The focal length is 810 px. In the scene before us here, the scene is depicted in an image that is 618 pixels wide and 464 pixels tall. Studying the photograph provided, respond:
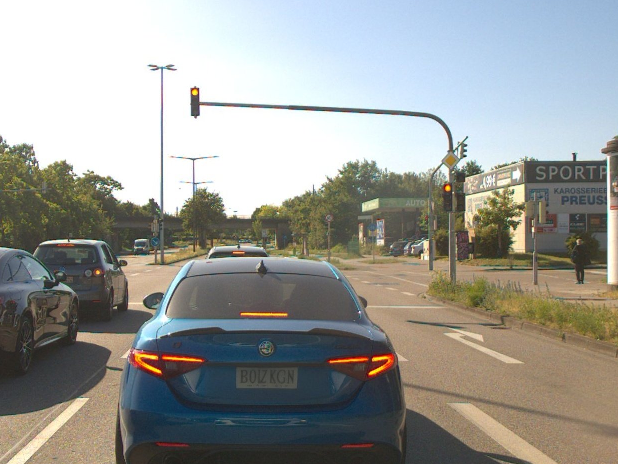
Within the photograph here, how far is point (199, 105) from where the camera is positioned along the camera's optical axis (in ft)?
79.9

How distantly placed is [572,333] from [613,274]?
10.3m

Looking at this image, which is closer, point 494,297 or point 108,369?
point 108,369

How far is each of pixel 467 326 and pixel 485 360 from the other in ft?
16.4

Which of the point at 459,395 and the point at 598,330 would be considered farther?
the point at 598,330

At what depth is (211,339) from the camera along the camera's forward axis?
4.53m

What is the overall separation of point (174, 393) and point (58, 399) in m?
3.81

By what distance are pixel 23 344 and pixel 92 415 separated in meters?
2.51

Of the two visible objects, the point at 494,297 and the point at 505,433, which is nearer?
the point at 505,433

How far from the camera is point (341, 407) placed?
14.9 feet

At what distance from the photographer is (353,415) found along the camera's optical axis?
4484 millimetres

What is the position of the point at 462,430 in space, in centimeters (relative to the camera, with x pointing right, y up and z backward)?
(130, -161, -690)

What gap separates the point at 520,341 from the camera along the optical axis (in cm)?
1383

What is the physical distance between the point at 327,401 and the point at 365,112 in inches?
824

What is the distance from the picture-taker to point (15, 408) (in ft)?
24.5

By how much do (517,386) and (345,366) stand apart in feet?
17.1

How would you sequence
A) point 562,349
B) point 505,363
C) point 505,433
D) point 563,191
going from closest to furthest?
point 505,433 → point 505,363 → point 562,349 → point 563,191

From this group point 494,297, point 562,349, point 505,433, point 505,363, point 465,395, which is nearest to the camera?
point 505,433

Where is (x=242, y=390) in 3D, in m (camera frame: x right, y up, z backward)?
(-0.39, -0.88, -4.65)

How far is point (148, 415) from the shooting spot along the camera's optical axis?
441 centimetres

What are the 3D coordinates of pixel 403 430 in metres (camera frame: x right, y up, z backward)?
(0.54, -1.08, -4.64)

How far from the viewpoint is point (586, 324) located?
13563mm

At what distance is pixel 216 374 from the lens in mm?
4558
